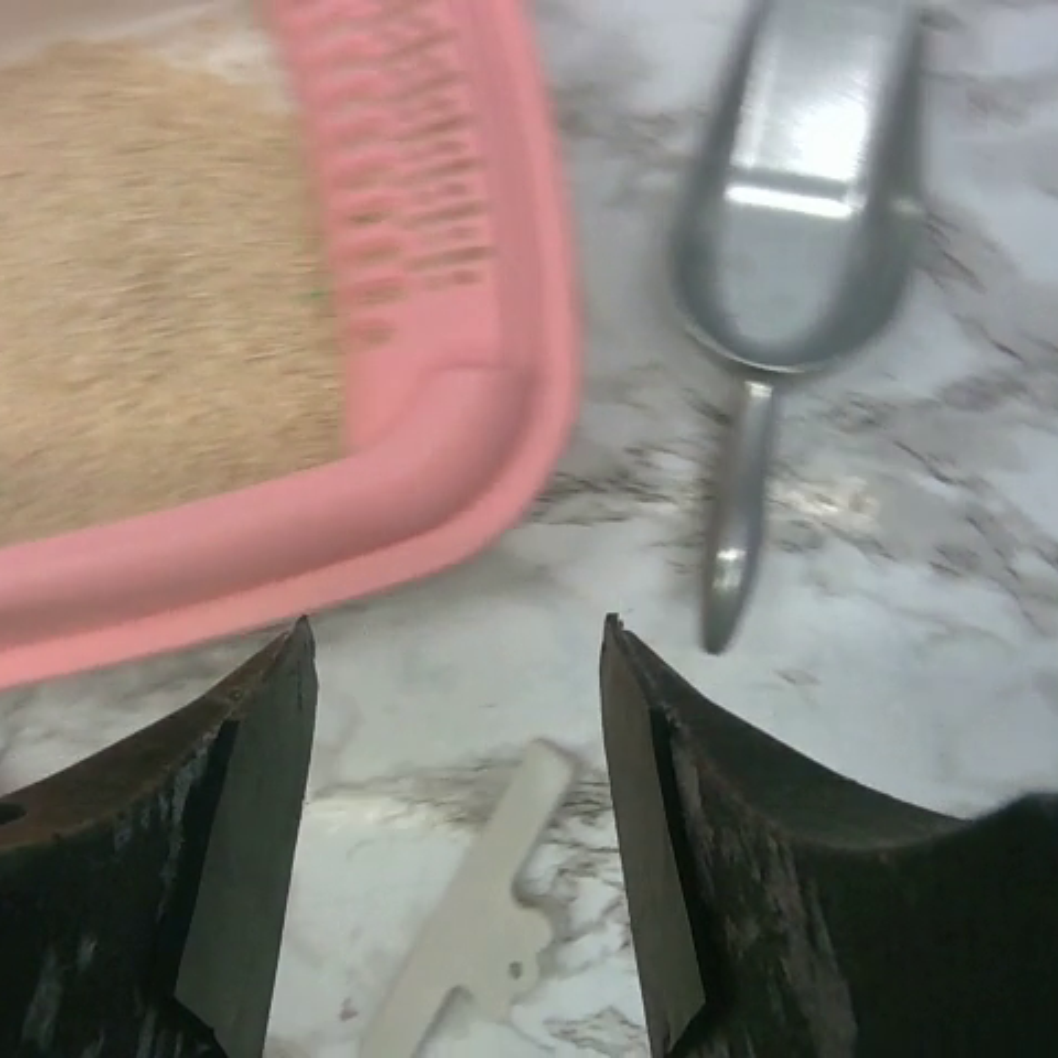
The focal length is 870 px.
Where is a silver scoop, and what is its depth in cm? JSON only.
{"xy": [799, 221], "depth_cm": 32.0}
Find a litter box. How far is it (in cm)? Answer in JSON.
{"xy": [422, 93], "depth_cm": 25.2}
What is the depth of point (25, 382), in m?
0.357
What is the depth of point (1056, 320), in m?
0.309
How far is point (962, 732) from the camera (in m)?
0.312
